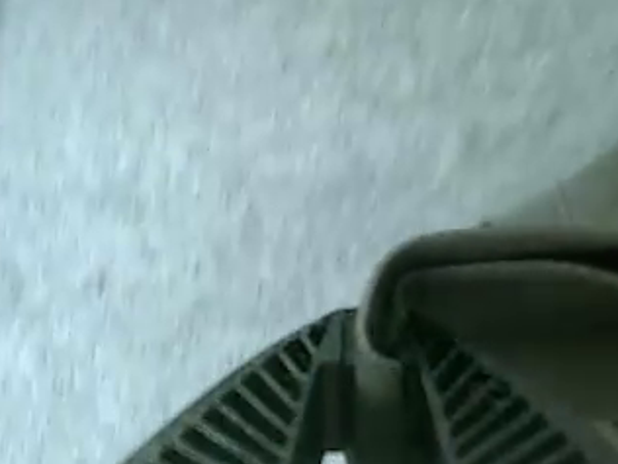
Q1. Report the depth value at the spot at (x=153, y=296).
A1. Approximately 40.5 centimetres.

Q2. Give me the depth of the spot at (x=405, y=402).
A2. Its depth is about 12.3 centimetres.

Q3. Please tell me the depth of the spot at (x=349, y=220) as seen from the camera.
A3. About 36.6 centimetres from the camera.

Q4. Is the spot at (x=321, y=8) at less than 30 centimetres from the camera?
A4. No.

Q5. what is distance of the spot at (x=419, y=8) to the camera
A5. Somewhere near 37.8 centimetres.

